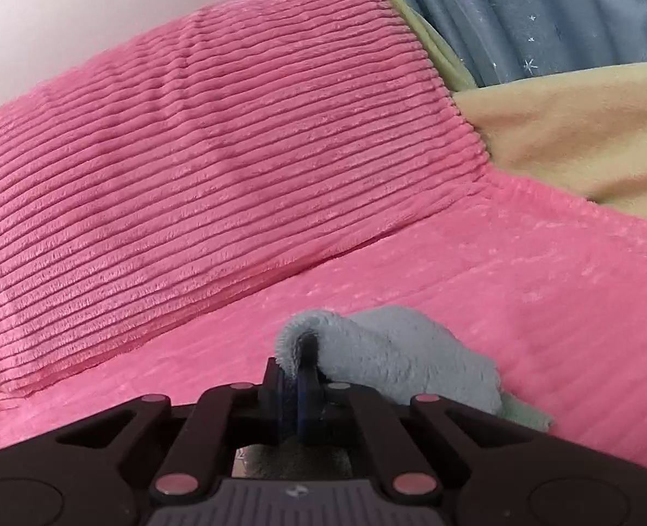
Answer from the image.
the cloth at (387, 352) depth (from camera): 126 mm
distance camera to the surface at (497, 61): 562 mm
which nearer the surface at (473, 464) vs the surface at (111, 136): the surface at (473, 464)
distance from the cloth at (387, 352) to the surface at (497, 61): 625 mm
camera-to-surface at (26, 379) distance: 437 mm
